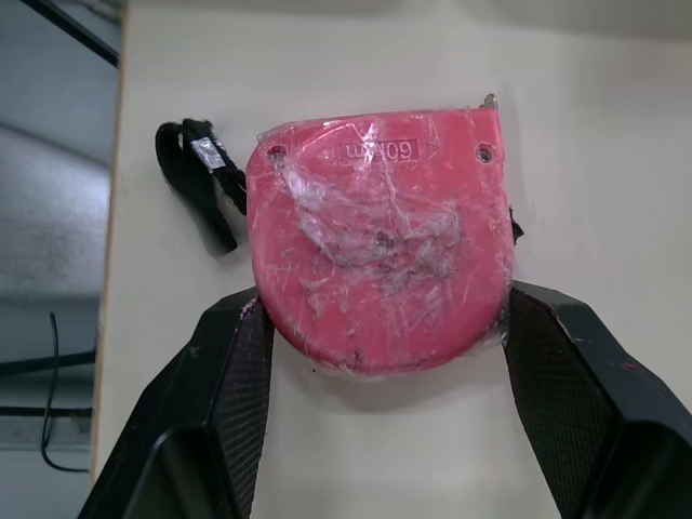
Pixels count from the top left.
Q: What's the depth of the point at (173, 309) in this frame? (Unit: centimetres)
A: 9.9cm
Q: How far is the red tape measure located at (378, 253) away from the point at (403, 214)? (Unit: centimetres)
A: 1.0cm
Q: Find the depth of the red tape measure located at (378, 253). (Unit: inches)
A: 3.4in
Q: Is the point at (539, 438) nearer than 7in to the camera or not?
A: Yes
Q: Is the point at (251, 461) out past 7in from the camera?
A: No
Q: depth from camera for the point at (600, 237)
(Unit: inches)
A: 4.0in
